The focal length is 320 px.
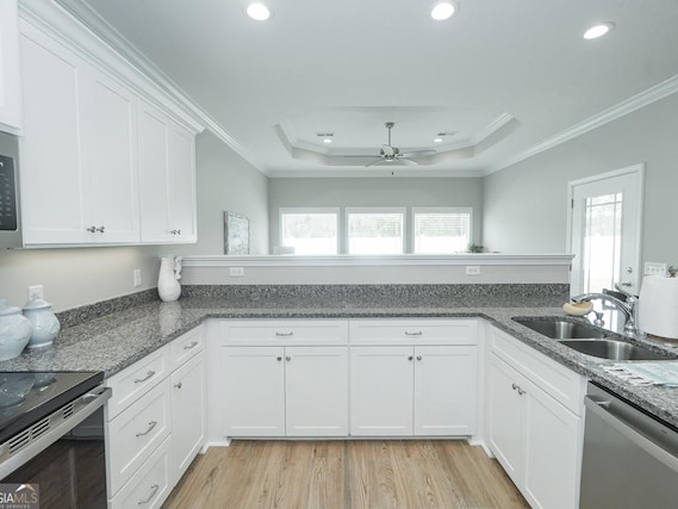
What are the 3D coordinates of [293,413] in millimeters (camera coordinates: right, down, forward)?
(-297, 1042, 2135)

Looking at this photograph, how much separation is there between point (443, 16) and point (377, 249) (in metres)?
4.85

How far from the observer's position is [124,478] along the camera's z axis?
1310mm

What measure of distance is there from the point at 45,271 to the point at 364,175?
208 inches

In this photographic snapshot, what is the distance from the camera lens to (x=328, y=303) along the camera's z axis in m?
2.40

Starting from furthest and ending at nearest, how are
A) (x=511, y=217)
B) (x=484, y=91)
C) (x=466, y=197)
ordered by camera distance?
(x=466, y=197), (x=511, y=217), (x=484, y=91)

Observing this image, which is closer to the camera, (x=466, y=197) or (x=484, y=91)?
(x=484, y=91)

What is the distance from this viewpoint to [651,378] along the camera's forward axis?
108 centimetres

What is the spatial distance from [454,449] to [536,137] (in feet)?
12.6

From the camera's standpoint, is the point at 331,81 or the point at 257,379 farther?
the point at 331,81

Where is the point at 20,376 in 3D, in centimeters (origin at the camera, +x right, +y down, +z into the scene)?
(-110, 42, 114)

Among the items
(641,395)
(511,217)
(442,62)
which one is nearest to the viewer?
(641,395)

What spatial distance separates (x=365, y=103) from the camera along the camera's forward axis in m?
2.98

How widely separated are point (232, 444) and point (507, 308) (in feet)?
6.82

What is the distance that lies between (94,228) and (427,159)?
205 inches

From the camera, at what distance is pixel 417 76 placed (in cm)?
251

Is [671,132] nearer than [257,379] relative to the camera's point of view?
No

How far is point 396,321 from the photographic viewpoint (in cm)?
209

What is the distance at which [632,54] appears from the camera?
87.0 inches

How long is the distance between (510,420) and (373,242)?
15.8 ft

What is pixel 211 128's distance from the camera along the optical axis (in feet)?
11.5

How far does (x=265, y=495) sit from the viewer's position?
5.86 ft

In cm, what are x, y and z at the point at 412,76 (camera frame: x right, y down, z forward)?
(58, -138, 251)
